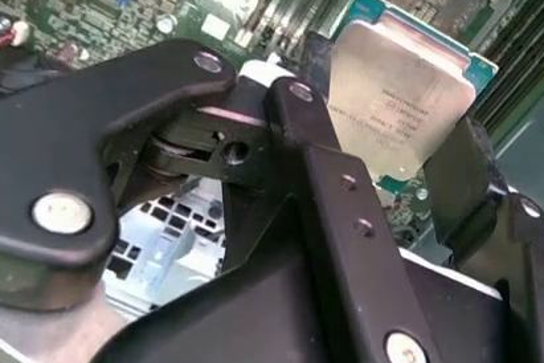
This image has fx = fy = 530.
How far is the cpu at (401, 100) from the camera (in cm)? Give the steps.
Real span ≈ 4.0 cm
Endpoints: (329, 56), (449, 130)
Span in the image = √((449 - 329)² + (130 - 56)²) = 141 px
Depth = focal length × real span / span in the image = 530 × 4.0 / 141 = 15.0 cm
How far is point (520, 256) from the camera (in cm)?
9.8
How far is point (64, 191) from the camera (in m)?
0.06
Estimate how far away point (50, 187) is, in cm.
6.3
